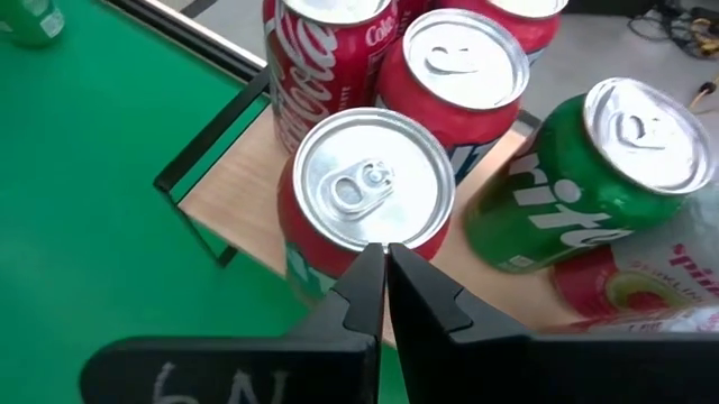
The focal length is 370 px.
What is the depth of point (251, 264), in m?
0.36
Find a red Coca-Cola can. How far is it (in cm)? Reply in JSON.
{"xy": [328, 38], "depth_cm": 15.1}
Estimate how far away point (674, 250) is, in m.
0.16
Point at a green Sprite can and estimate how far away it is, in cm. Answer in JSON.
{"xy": [618, 158], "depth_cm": 13.9}
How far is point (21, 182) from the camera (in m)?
0.36
